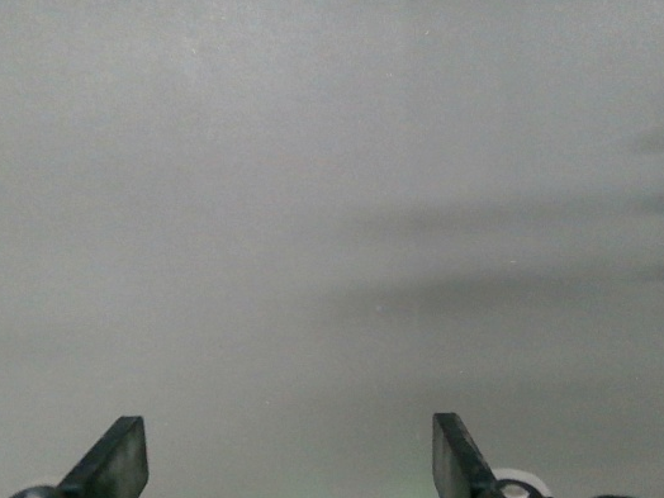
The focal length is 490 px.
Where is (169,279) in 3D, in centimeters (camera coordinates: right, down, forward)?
(-18.5, 3.5, 55.3)

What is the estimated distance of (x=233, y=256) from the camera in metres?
0.545

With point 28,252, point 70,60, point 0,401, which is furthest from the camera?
point 0,401

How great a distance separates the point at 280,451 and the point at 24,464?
34.2 centimetres

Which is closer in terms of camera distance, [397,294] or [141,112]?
[141,112]

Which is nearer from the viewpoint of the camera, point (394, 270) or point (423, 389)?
point (394, 270)

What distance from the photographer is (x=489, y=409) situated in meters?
0.597

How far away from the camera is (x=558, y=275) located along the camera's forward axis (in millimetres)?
548

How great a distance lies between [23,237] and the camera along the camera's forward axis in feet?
1.773

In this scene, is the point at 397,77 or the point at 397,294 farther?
the point at 397,294

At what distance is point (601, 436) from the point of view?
1.986 ft

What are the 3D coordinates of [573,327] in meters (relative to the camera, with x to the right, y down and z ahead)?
(0.278, 0.091, 0.566)

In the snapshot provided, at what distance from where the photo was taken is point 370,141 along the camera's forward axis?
509 mm

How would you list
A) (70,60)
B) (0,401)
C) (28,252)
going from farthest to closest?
(0,401) → (28,252) → (70,60)

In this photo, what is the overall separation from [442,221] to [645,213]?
0.216m

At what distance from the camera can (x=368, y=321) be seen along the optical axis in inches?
22.26

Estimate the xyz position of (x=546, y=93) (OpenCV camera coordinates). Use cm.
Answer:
(21.4, -15.5, 49.5)

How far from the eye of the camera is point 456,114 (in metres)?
0.501

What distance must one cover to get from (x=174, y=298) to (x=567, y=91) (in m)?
0.471

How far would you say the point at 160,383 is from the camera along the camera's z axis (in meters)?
0.591

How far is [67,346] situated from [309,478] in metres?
0.345

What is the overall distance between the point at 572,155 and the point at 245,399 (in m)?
0.461

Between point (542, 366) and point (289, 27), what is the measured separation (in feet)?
1.539
